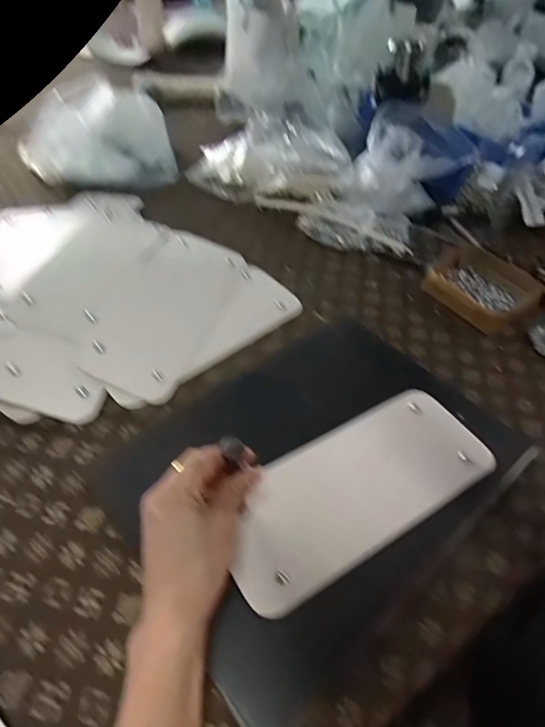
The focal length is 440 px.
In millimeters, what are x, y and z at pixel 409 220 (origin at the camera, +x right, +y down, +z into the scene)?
(247, -257, 794)

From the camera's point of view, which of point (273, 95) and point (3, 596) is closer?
point (3, 596)

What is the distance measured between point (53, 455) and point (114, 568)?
5.68 inches

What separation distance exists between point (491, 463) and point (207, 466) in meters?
0.30

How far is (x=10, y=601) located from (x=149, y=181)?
0.73 m

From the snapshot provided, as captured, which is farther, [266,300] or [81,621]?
[266,300]

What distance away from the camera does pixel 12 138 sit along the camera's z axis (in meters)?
0.95

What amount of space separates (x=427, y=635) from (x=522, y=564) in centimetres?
12.5

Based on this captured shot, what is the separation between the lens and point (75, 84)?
0.85 metres

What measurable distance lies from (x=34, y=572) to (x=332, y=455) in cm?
30.0

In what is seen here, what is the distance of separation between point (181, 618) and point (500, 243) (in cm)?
78.7

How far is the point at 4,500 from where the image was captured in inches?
16.99

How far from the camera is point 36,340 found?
518 mm

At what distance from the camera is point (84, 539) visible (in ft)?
1.35

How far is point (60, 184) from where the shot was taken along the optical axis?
809 mm

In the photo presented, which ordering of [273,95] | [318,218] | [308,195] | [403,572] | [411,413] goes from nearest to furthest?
1. [403,572]
2. [411,413]
3. [318,218]
4. [308,195]
5. [273,95]

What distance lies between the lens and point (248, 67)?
3.390 feet

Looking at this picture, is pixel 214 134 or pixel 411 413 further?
pixel 214 134

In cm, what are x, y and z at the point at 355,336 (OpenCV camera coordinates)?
(11.1, -3.6, 58.8)

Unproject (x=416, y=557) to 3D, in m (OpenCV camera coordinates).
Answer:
(0.135, 0.182, 0.413)

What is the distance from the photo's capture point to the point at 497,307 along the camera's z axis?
2.172ft

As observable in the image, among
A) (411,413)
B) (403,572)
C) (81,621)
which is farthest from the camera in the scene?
(411,413)

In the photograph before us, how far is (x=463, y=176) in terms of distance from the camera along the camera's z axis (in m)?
0.78
